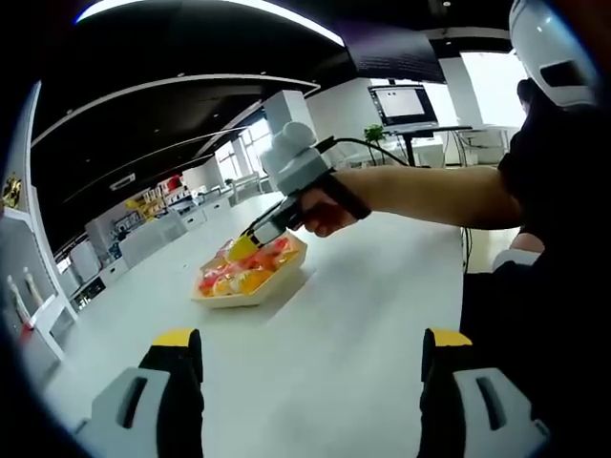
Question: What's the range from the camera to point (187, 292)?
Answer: The depth is 34.0 centimeters.

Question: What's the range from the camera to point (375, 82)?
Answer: The depth is 345.2 centimeters.

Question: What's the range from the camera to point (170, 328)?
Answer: The depth is 23.9 centimeters.

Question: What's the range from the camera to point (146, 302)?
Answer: The depth is 34.1 centimeters.

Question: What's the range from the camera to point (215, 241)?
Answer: The depth is 60.6 centimeters.

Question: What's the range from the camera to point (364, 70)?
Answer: The depth is 59.0 centimeters.

